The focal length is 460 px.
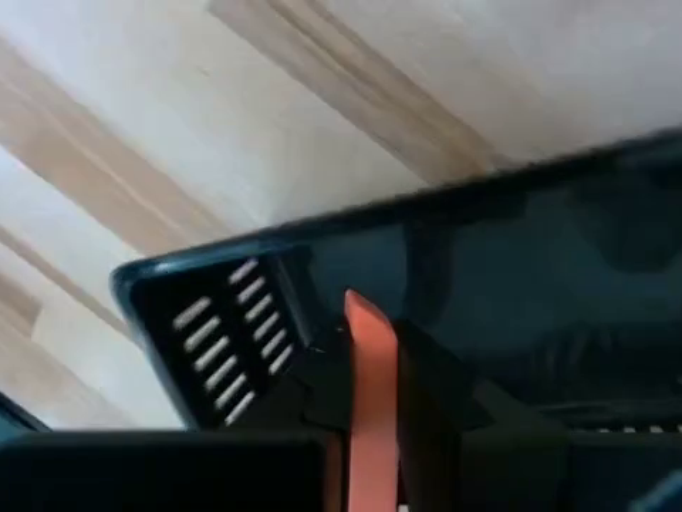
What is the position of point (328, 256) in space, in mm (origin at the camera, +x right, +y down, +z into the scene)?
(-4, 0, 152)

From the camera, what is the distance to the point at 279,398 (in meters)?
0.066

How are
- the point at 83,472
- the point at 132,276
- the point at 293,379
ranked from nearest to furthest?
the point at 83,472 → the point at 293,379 → the point at 132,276

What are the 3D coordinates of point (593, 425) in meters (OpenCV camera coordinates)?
(0.081, 0.055, 0.150)

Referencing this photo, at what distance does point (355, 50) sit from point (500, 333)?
9.7 centimetres

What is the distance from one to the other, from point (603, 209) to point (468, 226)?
0.035m

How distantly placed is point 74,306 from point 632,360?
0.718 feet

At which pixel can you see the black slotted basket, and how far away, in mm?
[229, 305], 131 mm

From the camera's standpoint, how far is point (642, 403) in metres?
0.145

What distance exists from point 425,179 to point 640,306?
7.1 cm

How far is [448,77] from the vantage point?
0.401ft

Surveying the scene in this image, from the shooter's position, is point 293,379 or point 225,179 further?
point 225,179

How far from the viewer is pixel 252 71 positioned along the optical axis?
0.136m

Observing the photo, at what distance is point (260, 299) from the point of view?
145 millimetres

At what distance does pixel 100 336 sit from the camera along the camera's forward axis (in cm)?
20.7

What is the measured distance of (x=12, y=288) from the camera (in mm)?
211

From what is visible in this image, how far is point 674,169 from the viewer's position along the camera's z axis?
0.383ft

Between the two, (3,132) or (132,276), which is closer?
(132,276)
